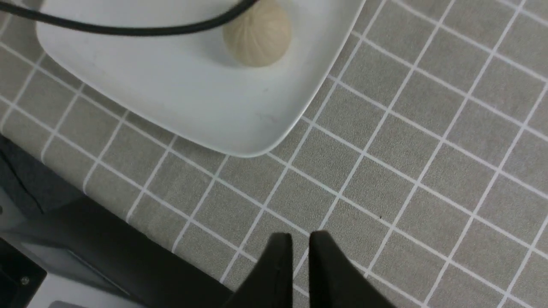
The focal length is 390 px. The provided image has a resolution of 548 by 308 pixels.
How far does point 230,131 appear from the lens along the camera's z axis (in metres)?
0.322

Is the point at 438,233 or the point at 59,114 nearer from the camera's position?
the point at 438,233

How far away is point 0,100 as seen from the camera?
359 mm

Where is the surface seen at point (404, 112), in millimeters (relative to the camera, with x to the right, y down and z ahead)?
(101, -40, 320)

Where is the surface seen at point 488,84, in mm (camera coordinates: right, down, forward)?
(167, -62, 316)

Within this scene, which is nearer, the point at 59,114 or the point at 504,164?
the point at 504,164

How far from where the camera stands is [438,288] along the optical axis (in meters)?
0.304

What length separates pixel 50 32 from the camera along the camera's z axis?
33.7 centimetres

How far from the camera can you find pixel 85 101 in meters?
0.349

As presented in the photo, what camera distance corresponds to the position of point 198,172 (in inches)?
13.06

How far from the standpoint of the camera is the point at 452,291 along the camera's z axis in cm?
30.2

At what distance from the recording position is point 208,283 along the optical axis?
33.1 centimetres

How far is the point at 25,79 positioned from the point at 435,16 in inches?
14.46

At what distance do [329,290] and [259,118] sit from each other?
24.5 centimetres

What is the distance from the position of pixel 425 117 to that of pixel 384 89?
1.58 inches

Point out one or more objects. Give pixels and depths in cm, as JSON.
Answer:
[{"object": "grey tablecloth", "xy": [406, 150], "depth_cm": 31.7}]

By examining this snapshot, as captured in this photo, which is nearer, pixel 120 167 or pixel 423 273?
pixel 423 273

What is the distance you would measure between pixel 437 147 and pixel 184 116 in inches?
8.26
